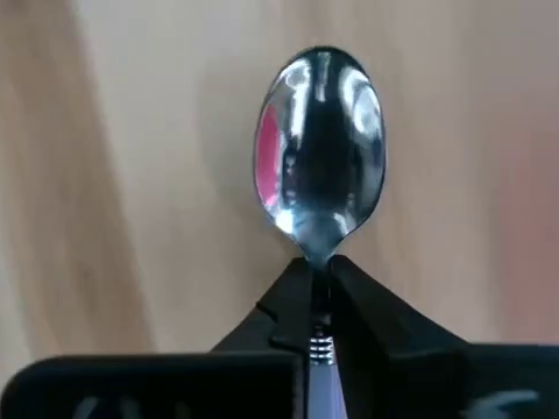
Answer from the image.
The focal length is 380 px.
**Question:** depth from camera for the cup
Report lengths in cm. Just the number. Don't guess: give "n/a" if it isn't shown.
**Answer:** n/a

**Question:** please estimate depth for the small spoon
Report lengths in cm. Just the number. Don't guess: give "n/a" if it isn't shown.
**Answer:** 9.5

